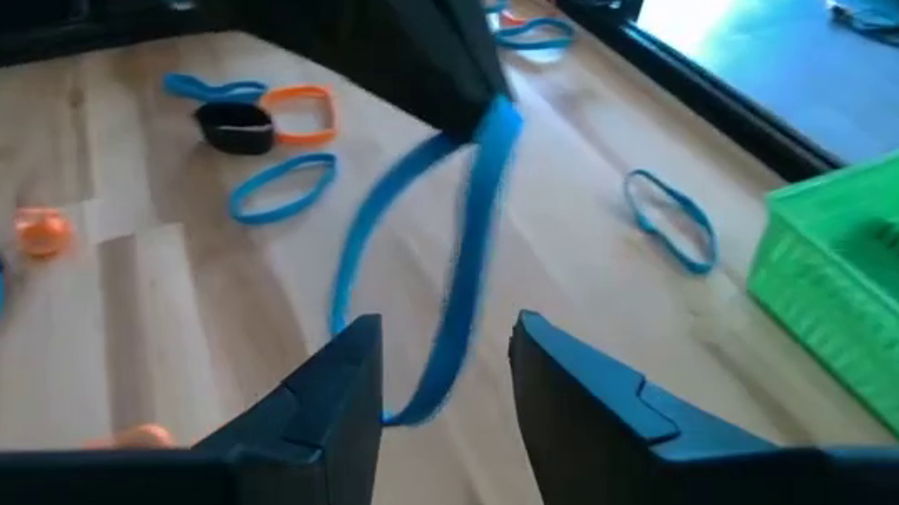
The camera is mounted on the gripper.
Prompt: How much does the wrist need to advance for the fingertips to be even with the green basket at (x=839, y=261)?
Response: 11.4 cm

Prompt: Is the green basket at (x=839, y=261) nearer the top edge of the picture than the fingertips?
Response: yes

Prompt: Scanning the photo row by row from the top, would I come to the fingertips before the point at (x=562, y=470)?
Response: yes

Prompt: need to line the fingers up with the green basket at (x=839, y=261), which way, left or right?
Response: right

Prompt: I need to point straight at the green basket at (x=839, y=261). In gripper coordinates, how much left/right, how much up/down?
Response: 17.3 cm right, 3.2 cm down

